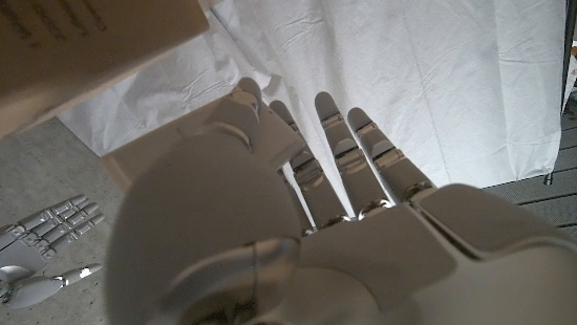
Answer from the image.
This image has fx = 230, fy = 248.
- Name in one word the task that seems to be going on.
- Grasping
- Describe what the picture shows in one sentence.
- A grey robotic hand reaches towards a brown cardboard-like object in front of a hanging white sheet, with another robotic hand visible at the left over a grey floor.
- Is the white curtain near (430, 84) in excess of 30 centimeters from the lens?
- Yes
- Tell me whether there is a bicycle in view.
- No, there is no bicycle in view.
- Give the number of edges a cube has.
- 12 edges
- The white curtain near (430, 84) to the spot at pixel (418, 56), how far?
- 9.1 centimeters
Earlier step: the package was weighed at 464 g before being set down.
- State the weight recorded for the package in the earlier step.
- 464 g
